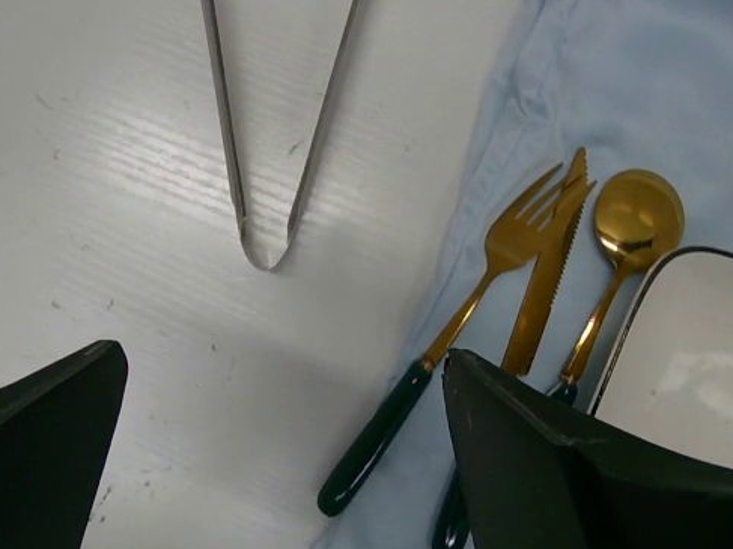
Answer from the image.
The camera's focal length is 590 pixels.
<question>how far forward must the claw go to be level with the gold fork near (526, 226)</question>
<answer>Around 10.4 cm.</answer>
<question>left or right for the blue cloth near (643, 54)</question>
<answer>Right.</answer>
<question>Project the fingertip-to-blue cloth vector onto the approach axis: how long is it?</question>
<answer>Around 15.9 cm.</answer>
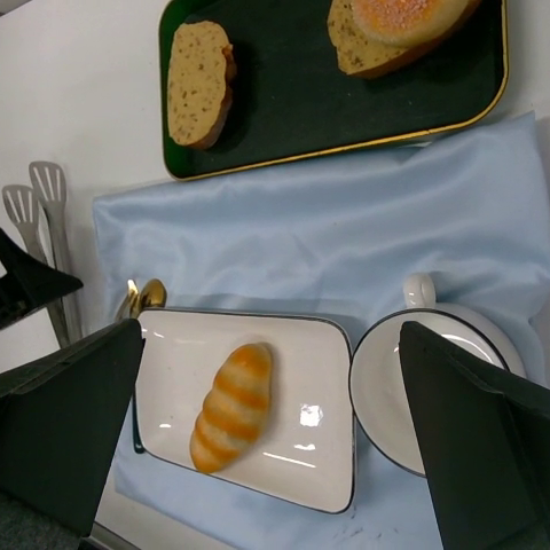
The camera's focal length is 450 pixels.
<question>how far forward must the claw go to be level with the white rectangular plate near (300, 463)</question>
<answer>Around 3.6 cm.</answer>
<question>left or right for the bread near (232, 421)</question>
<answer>Left.</answer>
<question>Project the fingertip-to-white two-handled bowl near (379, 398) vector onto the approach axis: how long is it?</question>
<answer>Around 5.6 cm.</answer>
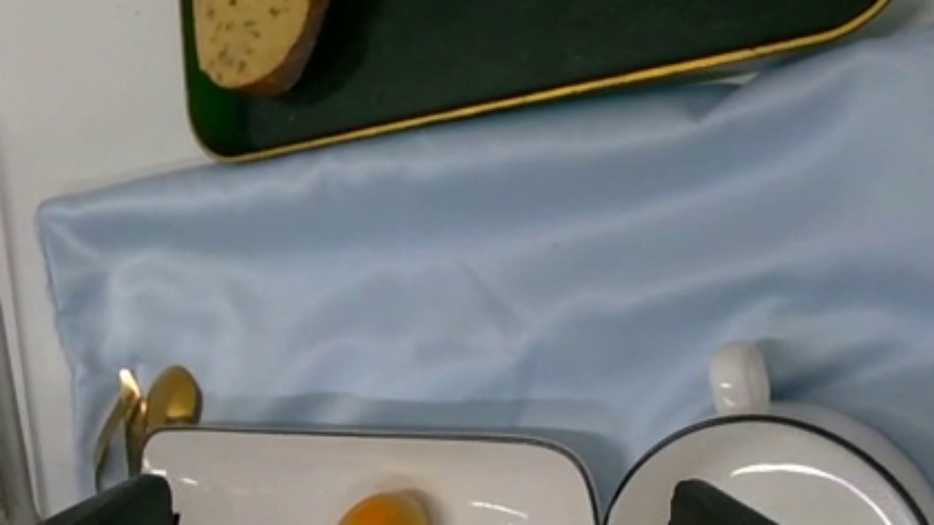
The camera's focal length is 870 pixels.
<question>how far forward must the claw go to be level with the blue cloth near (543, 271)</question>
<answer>Around 17.4 cm.</answer>
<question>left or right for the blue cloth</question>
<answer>Right.</answer>
